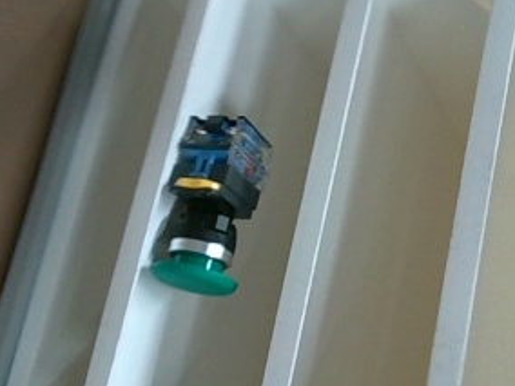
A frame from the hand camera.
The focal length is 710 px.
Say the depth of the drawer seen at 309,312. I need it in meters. Estimated at 0.295 m.
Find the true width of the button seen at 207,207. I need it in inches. Best guess: 1.6 in.
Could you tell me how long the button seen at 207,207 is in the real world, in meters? Probably 0.080 m.
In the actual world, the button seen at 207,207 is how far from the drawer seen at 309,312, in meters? They're about 0.066 m apart.
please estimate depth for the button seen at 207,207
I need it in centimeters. 31.4 cm.
